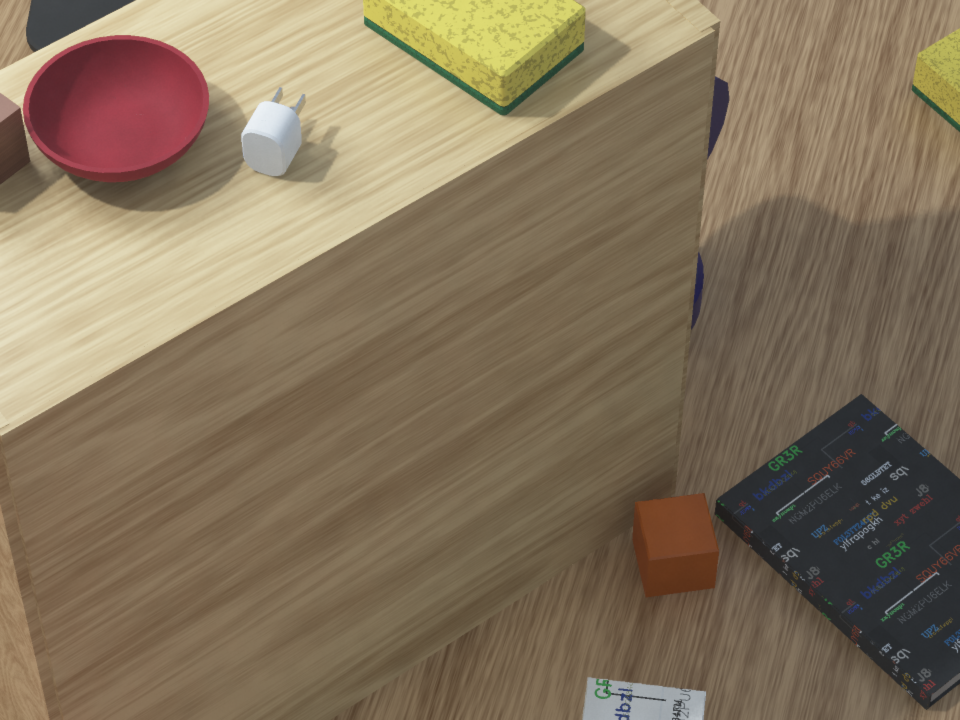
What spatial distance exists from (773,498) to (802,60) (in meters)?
0.403

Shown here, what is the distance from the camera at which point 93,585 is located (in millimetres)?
1512

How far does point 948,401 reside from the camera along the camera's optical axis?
6.339 feet

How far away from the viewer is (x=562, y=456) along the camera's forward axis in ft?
5.727

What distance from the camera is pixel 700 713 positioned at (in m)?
1.685

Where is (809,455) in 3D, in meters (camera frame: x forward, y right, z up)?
(1.884, 0.214, -0.062)

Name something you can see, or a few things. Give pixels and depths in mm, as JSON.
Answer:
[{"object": "cube", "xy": [675, 545], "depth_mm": 1808}, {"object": "book", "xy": [864, 540], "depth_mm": 1844}]

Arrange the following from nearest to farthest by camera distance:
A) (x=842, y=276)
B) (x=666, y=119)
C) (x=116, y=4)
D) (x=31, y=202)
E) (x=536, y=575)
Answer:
(x=31, y=202) < (x=666, y=119) < (x=536, y=575) < (x=842, y=276) < (x=116, y=4)

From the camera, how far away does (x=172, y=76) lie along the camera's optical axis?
1.493 m

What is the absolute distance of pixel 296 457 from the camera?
1.554m

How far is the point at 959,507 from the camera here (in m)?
1.859

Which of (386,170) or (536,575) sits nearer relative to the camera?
(386,170)

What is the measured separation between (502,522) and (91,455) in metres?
0.385

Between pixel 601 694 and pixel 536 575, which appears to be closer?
pixel 601 694

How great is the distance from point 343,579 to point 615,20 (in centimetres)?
36.8

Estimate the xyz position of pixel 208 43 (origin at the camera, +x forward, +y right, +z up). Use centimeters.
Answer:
(152.8, -14.3, 16.6)

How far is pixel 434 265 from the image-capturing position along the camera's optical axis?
1.514m

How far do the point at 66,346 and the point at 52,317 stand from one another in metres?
0.020
